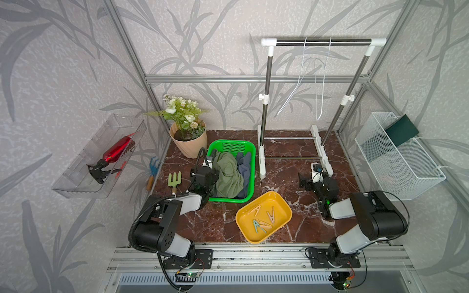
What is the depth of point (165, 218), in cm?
46.1
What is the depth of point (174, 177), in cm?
99.9
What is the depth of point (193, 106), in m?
0.96
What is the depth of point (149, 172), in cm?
104.0
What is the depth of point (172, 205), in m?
0.48
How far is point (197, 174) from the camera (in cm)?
71.5
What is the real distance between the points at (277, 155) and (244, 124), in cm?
32.1
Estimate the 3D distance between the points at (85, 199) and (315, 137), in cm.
116.4
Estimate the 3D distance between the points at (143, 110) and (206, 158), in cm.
49.5
